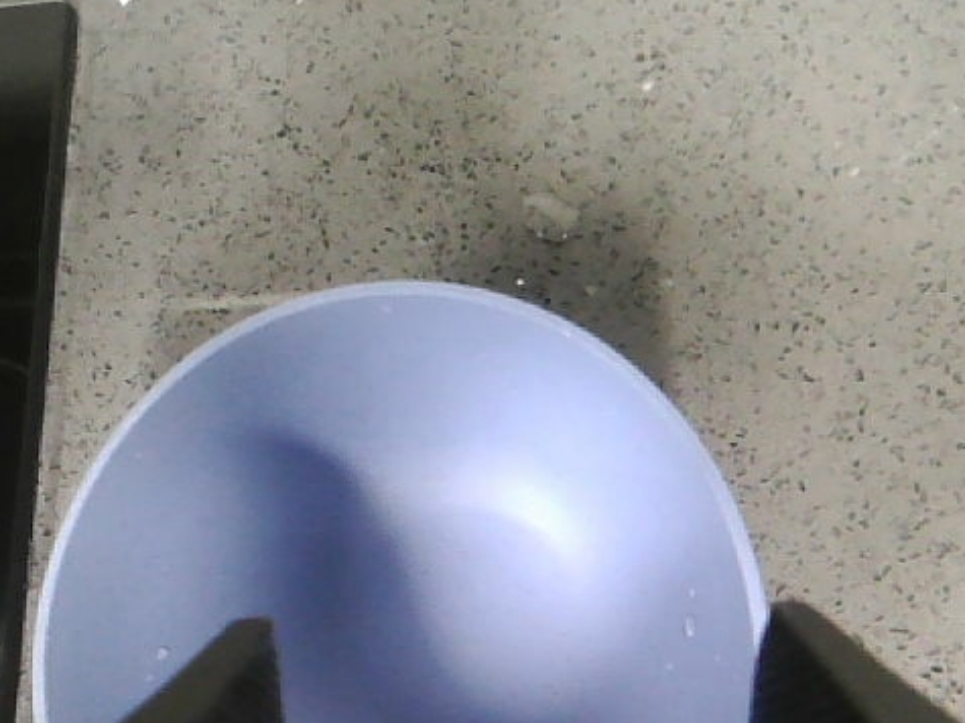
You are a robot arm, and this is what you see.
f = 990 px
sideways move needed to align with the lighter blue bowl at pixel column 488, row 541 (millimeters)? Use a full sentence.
With respect to the gripper tips, the lateral displacement of the lighter blue bowl is 9mm to the left.
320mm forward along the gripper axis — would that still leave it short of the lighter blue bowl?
No.
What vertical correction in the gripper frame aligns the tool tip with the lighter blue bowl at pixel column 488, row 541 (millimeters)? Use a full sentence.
The up/down offset of the lighter blue bowl at pixel column 488, row 541 from the tool axis, in the gripper's frame, is 52mm down.
